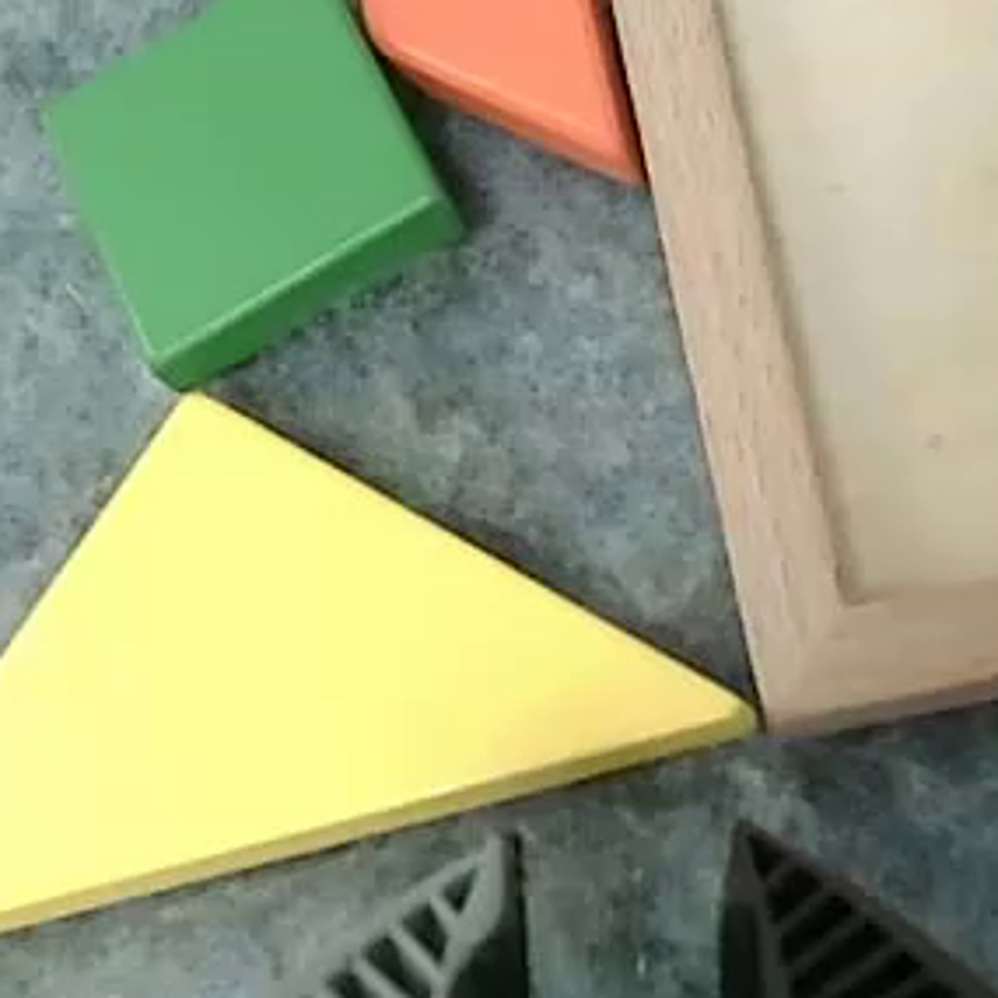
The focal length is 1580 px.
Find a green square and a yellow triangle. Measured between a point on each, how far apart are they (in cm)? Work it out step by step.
Green square: pixel (246, 173), depth ≈ 16.2 cm
Yellow triangle: pixel (271, 663), depth ≈ 15.0 cm
Offset across the image ≈ 5.0 cm
Depth offset = 16.2 - 15.0 = 1.2 cm
Total distance = sqrt(offset across the image^2 + depth offset^2) = sqrt(5.0^2 + 1.2^2) = 5.1 cm
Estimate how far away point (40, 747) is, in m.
0.15
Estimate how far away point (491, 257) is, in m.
0.17
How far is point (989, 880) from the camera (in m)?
0.15
